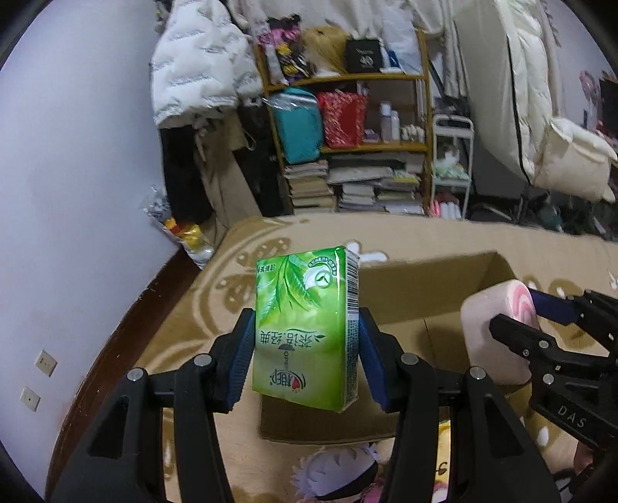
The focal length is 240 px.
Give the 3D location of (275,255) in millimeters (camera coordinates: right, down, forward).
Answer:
(-58, 6, 461)

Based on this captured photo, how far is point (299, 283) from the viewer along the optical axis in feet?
0.361

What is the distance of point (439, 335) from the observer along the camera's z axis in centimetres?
25.3

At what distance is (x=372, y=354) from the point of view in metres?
0.084

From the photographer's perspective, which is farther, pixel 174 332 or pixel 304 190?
pixel 304 190

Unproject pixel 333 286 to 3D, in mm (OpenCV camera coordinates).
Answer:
(12, 14, 102)

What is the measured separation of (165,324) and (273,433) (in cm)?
33.6

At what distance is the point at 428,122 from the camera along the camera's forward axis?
31.22 inches

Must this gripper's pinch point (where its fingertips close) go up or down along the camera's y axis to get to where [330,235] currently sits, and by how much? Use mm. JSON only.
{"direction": "up", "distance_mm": 68}

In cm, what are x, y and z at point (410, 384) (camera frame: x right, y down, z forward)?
(3.4, 4.3, 6.3)

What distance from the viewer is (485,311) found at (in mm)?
131

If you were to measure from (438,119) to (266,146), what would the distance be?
816 millimetres

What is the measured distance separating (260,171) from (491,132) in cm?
105.8

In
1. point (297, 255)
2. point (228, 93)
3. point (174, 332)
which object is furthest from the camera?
point (228, 93)

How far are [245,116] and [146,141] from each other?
509 millimetres

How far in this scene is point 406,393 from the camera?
6.3 cm

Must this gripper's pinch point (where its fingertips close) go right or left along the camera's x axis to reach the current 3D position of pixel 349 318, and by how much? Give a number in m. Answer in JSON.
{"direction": "right", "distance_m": 0.019}

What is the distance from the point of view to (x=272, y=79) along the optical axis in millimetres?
811

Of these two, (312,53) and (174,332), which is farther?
(312,53)

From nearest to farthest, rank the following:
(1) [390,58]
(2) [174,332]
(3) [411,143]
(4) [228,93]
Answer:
(2) [174,332] < (4) [228,93] < (1) [390,58] < (3) [411,143]

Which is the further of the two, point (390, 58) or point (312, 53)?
point (312, 53)

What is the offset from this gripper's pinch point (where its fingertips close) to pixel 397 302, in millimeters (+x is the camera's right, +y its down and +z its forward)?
(103, 21, 118)

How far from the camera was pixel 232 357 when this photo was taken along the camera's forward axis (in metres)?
0.081

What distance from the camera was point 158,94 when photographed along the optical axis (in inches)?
20.92

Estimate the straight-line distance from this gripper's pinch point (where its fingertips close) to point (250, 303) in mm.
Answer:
253

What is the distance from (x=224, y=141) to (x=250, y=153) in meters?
0.171

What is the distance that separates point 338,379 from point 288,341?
0.029 m
